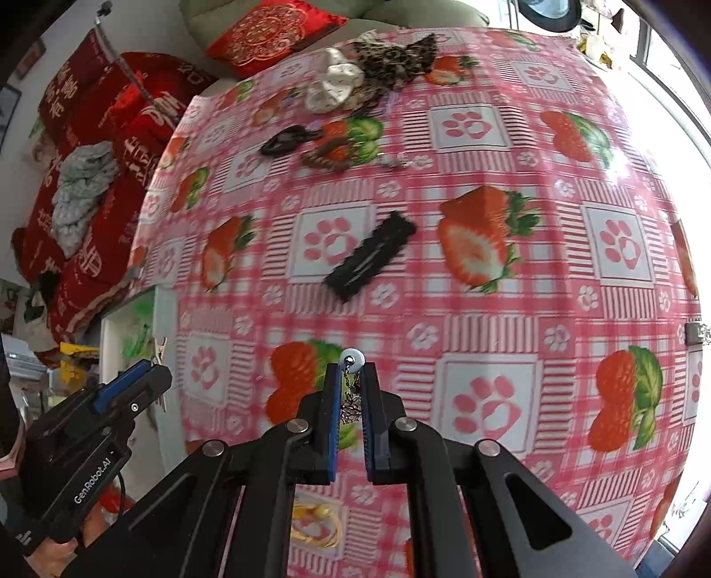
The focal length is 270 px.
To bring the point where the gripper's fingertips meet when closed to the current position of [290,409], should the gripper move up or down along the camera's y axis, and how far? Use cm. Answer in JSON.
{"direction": "down", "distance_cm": 4.8}

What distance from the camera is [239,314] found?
243 mm

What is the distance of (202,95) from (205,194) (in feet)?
2.424

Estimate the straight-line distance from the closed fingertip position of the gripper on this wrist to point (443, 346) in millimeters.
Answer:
78

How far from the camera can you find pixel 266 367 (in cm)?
22.0

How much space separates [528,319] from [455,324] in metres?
0.053

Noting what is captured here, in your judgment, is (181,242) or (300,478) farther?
(181,242)

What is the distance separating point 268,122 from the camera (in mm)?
311

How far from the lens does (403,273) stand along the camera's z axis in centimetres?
19.6

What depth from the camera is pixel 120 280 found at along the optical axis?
1125 mm

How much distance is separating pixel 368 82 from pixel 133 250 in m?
0.457

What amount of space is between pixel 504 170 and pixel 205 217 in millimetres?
336

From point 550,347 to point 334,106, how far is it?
1.044 feet

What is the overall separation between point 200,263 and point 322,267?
0.166 metres

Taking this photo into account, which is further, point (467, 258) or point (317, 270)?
point (317, 270)

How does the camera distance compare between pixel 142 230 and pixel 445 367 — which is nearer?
pixel 445 367

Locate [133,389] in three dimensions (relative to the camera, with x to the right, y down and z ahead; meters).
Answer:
(-0.135, 0.054, 0.126)

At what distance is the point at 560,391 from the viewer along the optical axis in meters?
0.135

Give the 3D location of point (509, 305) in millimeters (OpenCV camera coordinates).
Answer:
(110, 1, 163)

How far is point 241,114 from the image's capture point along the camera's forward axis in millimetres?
354

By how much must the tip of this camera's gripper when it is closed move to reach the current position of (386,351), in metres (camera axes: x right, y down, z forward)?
(0.025, -0.003, 0.059)

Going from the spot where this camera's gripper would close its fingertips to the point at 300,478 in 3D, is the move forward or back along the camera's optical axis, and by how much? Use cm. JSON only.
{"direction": "back", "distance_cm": 6.8}

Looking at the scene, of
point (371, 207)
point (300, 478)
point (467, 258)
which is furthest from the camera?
point (371, 207)

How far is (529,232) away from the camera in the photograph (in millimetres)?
166

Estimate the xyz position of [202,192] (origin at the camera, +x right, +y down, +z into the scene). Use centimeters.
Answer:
(-20.6, -15.6, 32.4)

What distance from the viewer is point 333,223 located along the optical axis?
22.8 cm

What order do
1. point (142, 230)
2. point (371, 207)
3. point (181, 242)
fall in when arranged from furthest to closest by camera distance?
point (142, 230), point (181, 242), point (371, 207)
